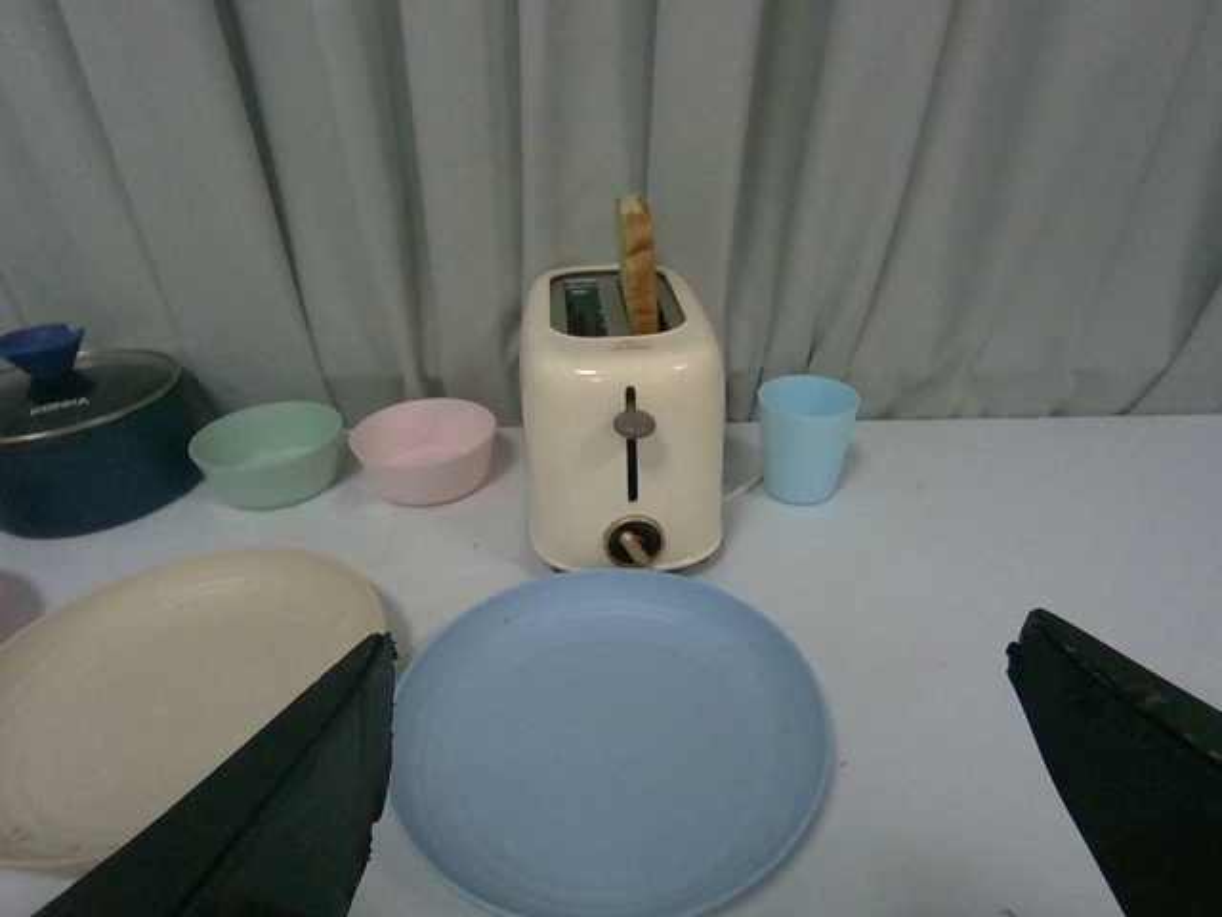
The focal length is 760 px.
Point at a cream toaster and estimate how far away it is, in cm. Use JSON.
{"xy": [621, 405], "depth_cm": 45.6}
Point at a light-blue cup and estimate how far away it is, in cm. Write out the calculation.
Location: (808, 459)
Endpoints: (808, 375), (808, 503)
Span in pixels = 503 - 375 = 128 px
Physical span ≈ 10.9 cm
Depth = focal length · physical span / span in pixels = 760 · 10.9 / 128 = 64.7 cm
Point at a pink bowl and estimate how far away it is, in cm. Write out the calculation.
Location: (409, 447)
Endpoints: (354, 451), (491, 451)
Span in pixels = 491 - 354 = 137 px
Physical span ≈ 11.4 cm
Depth = focal length · physical span / span in pixels = 760 · 11.4 / 137 = 63.2 cm
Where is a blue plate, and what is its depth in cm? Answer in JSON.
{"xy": [613, 744], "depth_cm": 40.6}
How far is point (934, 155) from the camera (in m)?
0.588
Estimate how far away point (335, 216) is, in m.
0.615
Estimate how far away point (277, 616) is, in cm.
50.1
